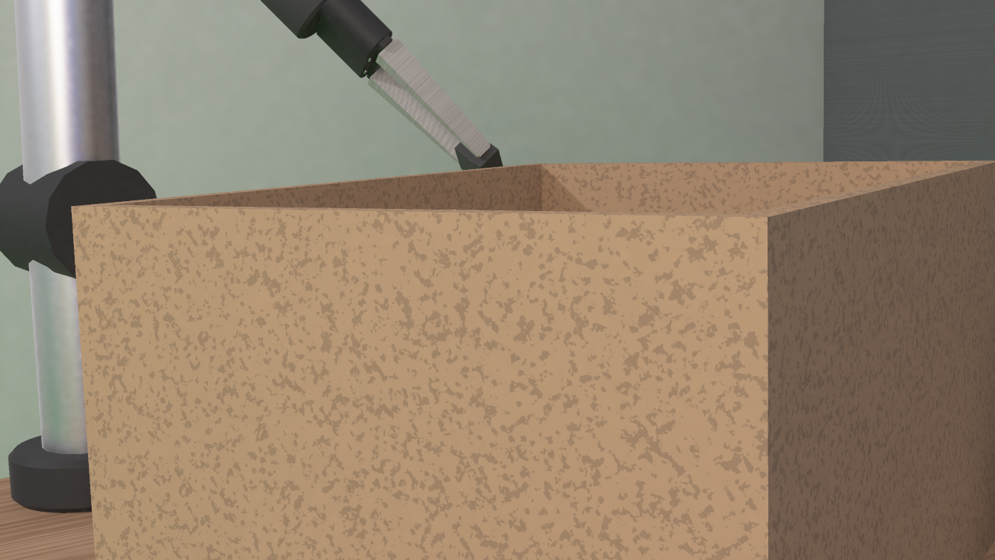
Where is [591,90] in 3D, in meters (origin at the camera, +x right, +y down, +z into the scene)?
(0.285, -0.574, 3.952)

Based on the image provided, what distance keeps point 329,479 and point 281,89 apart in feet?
9.94

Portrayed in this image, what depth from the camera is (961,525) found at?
2.201ft

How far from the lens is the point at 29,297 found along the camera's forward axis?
10.262 ft

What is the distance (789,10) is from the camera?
4.35m

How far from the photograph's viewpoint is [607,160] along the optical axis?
400.7 centimetres

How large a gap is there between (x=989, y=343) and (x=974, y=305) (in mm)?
54

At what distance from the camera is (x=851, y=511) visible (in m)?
0.49

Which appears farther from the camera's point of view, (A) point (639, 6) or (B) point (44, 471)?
(A) point (639, 6)

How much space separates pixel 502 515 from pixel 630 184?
0.42m

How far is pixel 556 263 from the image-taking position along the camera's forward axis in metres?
0.43

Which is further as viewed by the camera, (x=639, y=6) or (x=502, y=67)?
(x=639, y=6)

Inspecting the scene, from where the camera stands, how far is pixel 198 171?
3322 millimetres

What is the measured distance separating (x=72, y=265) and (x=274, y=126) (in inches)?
103.34

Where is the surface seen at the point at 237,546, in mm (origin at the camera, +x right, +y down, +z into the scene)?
(-104, 106, 518)

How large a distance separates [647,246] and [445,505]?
0.12m

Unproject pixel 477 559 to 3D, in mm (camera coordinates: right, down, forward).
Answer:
(-7, 99, 460)

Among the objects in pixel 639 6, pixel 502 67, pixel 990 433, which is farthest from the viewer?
pixel 639 6

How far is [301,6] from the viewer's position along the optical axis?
3.608ft

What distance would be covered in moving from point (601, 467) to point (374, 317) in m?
0.10

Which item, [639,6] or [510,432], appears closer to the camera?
[510,432]

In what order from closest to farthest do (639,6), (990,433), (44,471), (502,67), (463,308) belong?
1. (463,308)
2. (990,433)
3. (44,471)
4. (502,67)
5. (639,6)

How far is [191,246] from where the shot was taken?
511 mm
